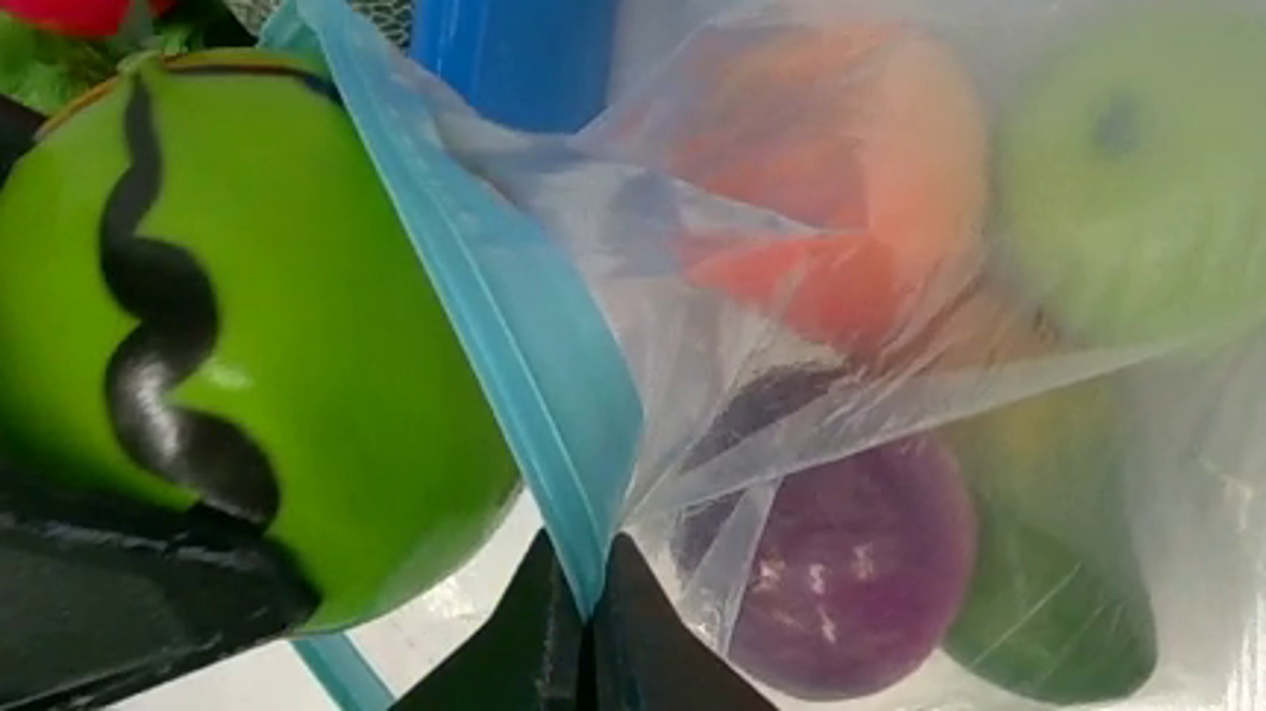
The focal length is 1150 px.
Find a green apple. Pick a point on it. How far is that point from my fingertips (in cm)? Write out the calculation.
Where the fingertips would meet: at (585, 550), depth ~ 14.9 cm
Green apple: at (1179, 154), depth ~ 25.3 cm
Forward = object depth - fingertip depth = 25.3 - 14.9 = 10.4 cm
Right of the fingertips ~ 13.0 cm
Down from the fingertips ~ -7.4 cm
Straight-line distance = sqrt(forward**2 + right**2 + down**2) = sqrt(10.4**2 + 13.0**2 + (-7.4)**2) = 18.2 cm
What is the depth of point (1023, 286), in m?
0.266
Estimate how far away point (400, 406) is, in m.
0.144
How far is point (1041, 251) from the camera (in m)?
0.262
